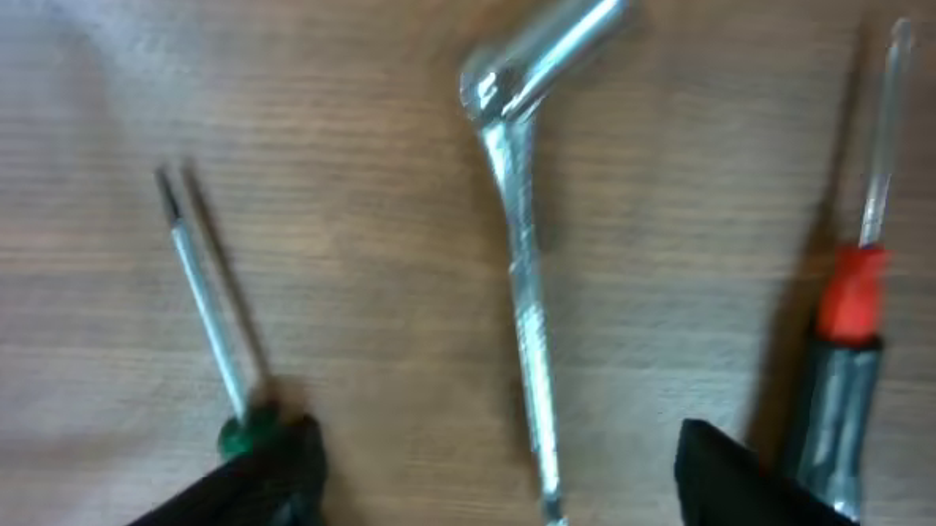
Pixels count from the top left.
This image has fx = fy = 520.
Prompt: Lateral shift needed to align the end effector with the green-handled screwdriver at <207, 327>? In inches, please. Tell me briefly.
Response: Probably 2.9 in left.

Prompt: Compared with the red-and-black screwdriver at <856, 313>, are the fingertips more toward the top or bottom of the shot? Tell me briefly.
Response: The fingertips are closer to the bottom edge than the red-and-black screwdriver at <856, 313>.

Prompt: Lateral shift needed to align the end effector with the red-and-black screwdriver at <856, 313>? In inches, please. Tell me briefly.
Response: Probably 3.4 in right.

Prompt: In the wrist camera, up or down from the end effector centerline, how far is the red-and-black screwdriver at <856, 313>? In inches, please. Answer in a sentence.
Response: The red-and-black screwdriver at <856, 313> is 0.2 in up.

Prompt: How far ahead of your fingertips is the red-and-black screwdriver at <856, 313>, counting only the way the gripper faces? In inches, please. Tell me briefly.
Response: About 1.5 in.

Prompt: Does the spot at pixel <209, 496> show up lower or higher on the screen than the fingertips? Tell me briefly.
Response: The spot at pixel <209, 496> is lower in the camera image.

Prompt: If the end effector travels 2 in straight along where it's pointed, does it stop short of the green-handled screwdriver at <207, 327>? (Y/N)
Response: N

